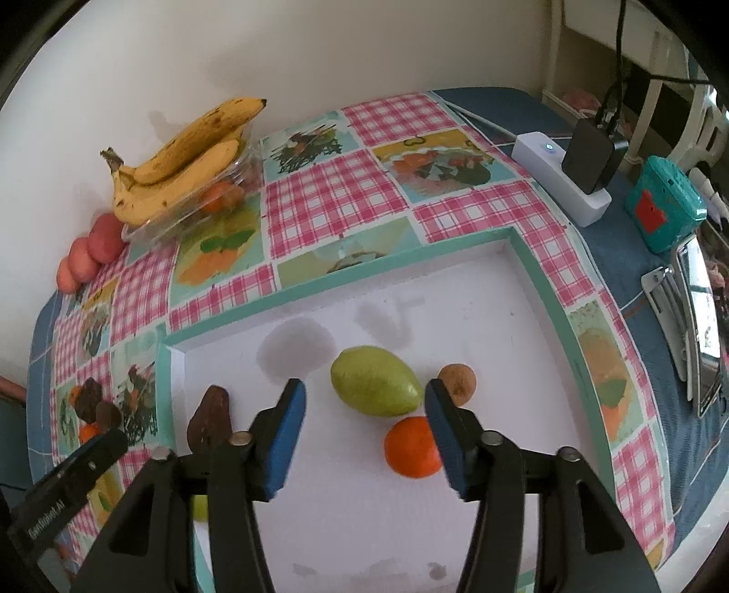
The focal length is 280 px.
Q1. Give the depth of point (554, 305) relative to the camera. Reply in plain English.
A1. The depth of point (554, 305) is 150 mm.

Q2. Identify whichever of point (230, 314) and point (271, 253) lies farther from the camera. Reply in plain English.
A2. When point (230, 314) and point (271, 253) are compared by camera distance, the farther is point (271, 253).

Q3. I'm wondering how far point (495, 452) is from point (361, 547). Reply in plain English.
A3. The distance from point (361, 547) to point (495, 452) is 139 mm.

Q4. What is the direct line distance between point (554, 305) and point (441, 90)? Reply in plain English.
A4. Measured point to point, point (554, 305) and point (441, 90) are 382 mm apart.

Q5. Is point (291, 523) less than 300 mm from the camera? (yes/no)
A5. yes

Q6. farther from camera: point (441, 90) than point (361, 547)? (yes/no)
A6. yes

